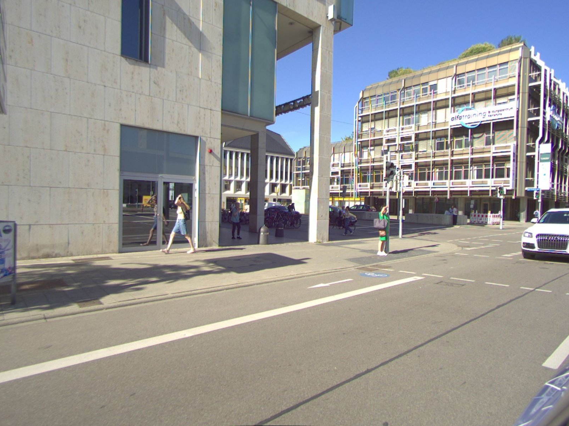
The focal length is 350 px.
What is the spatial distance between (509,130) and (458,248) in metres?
37.6

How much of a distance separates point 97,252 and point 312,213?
8.92 metres

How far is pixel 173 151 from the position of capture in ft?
36.1

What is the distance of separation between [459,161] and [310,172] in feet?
130

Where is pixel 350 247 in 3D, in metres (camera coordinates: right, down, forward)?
(2.51, 1.25, 13.54)

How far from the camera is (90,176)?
9316 mm

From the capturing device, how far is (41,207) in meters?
8.59

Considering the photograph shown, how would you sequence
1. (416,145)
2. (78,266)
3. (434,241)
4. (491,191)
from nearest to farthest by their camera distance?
(78,266), (434,241), (491,191), (416,145)

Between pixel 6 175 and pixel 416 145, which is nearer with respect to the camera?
pixel 6 175

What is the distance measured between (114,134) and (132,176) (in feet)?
4.04

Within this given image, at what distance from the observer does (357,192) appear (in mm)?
58820

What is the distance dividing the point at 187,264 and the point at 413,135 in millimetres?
50756

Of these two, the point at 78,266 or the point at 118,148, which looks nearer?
the point at 78,266

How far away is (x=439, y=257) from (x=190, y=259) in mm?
7826

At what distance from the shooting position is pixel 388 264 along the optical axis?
1041 centimetres

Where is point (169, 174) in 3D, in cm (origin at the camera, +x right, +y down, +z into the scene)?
(-360, -117, 1090)

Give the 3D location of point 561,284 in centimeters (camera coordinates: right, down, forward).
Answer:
(566, 140, 741)

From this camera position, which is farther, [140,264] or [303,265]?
[303,265]

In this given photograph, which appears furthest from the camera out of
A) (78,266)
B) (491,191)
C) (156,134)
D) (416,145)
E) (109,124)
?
(416,145)

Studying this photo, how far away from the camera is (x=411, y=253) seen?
12534mm

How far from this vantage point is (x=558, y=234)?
10.7m

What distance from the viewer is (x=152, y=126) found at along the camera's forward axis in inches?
410

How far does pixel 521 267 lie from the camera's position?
971 centimetres
